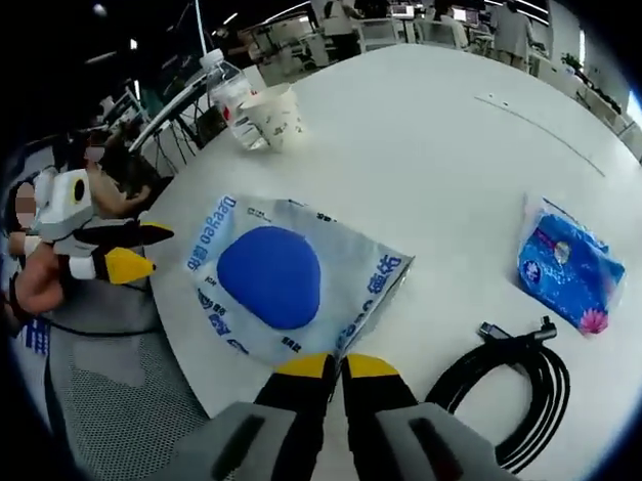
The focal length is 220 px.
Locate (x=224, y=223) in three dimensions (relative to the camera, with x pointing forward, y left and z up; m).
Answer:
(0.211, 0.101, 0.018)

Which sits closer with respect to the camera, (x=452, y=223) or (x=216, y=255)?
(x=452, y=223)

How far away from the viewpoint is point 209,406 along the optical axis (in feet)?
0.433

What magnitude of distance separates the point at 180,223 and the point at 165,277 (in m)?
0.089

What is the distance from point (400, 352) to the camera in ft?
0.392

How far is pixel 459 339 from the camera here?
0.110 metres

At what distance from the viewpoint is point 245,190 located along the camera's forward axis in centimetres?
25.8

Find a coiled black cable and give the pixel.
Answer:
(507, 392)

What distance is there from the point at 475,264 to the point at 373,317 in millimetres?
87

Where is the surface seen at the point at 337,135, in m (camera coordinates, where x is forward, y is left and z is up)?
(0.262, -0.020, 0.139)

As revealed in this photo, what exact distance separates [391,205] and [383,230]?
0.028 m

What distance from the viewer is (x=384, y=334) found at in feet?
0.424

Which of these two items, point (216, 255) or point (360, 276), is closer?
point (360, 276)

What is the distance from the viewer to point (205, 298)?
0.601ft

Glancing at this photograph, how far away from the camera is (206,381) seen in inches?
5.76

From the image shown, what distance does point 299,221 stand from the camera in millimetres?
183

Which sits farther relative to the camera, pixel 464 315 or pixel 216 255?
pixel 216 255

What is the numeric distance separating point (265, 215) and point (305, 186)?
5.4 centimetres
